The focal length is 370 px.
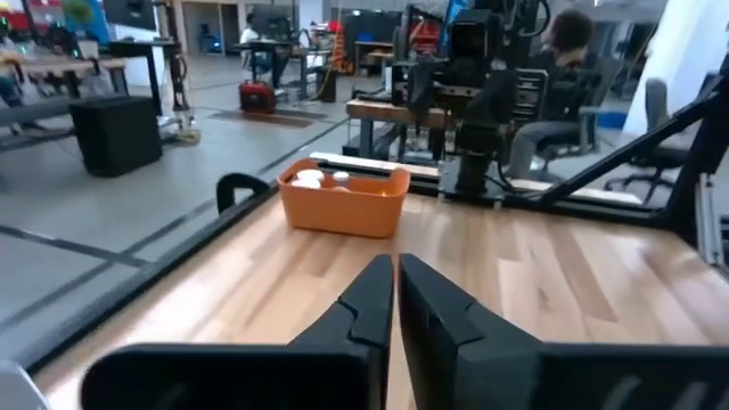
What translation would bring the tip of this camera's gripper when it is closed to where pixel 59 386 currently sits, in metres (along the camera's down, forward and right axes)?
(0.132, 0.200, -0.270)

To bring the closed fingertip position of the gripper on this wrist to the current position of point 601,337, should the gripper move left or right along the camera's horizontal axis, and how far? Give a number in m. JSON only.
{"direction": "right", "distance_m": 0.246}

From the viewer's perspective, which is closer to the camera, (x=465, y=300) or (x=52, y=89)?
(x=465, y=300)

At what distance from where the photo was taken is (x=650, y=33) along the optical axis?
391.7 centimetres

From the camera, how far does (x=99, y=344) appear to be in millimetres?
352

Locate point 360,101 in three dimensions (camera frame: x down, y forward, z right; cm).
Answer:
(-51.4, 178.5, -3.1)

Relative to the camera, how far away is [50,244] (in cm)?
199.3

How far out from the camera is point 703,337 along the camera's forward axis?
406mm

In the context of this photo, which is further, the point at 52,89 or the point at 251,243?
the point at 52,89

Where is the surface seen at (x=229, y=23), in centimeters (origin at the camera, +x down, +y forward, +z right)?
(-263.1, 521.1, -195.5)

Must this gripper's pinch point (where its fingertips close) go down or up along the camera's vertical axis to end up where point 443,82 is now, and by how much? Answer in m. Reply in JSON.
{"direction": "up", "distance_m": 0.174}

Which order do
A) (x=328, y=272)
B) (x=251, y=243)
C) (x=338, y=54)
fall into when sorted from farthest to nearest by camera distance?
(x=338, y=54)
(x=251, y=243)
(x=328, y=272)

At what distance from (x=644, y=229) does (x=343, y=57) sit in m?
5.35

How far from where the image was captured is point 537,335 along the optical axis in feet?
1.30

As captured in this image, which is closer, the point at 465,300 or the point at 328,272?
the point at 465,300

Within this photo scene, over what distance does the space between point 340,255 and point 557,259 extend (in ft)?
1.05

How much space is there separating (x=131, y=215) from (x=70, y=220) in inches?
13.13

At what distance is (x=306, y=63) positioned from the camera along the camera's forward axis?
5576 mm

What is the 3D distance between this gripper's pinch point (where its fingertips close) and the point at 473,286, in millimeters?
391

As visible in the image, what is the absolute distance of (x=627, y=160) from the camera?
2.030 ft

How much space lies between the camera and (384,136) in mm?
2175

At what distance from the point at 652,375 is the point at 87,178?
355.3 centimetres

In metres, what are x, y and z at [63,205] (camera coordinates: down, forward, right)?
(-0.018, 2.417, -2.012)

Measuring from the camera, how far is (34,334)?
1419 mm

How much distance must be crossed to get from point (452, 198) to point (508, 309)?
31.2 centimetres

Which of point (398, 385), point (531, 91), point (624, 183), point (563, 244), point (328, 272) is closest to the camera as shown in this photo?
point (398, 385)

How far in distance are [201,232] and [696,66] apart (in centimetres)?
485.7
